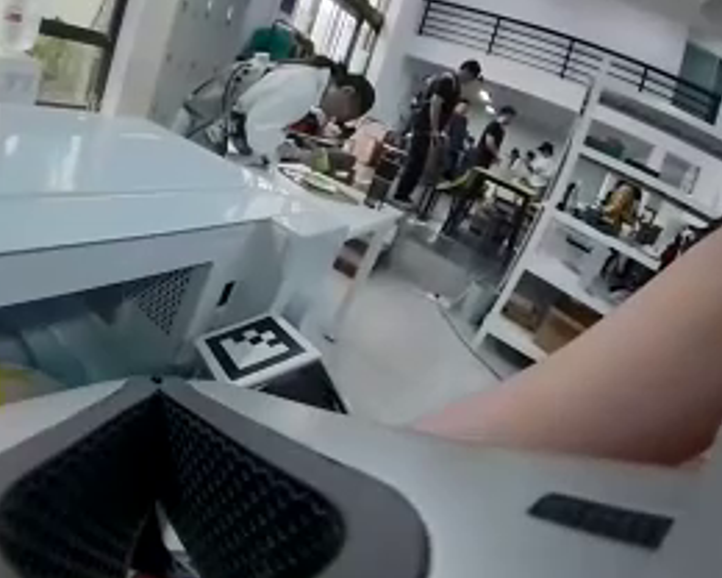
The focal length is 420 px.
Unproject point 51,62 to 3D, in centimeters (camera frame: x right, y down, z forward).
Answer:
(-243.4, -185.3, 246.2)

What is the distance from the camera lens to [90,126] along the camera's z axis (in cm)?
33.4

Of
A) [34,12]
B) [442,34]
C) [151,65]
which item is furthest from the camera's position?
[442,34]

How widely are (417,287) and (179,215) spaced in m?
3.404

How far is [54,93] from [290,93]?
2.669 m

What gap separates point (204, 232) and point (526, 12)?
321.19 inches

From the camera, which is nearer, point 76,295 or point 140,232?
point 140,232

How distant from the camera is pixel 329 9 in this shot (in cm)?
503.4

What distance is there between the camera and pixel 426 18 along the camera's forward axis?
6.827m

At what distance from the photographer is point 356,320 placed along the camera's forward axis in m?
2.687

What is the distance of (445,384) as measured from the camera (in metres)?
2.551

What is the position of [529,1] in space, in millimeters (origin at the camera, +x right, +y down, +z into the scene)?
(3163, -4340, 6405)

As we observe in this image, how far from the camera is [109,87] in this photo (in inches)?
117.98

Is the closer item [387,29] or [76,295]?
[76,295]

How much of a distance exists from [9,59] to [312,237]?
2.723 meters

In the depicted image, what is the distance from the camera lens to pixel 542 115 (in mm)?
7210

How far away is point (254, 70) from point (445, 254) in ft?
9.090

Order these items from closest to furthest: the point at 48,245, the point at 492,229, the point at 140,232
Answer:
the point at 48,245, the point at 140,232, the point at 492,229

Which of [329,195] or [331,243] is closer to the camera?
[331,243]

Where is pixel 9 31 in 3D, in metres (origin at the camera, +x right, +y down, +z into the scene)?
(-2.013, -1.541, 1.593)

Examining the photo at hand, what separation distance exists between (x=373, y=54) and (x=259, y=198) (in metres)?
6.762

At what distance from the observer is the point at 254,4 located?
3.810 meters

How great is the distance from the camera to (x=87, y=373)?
0.351 meters
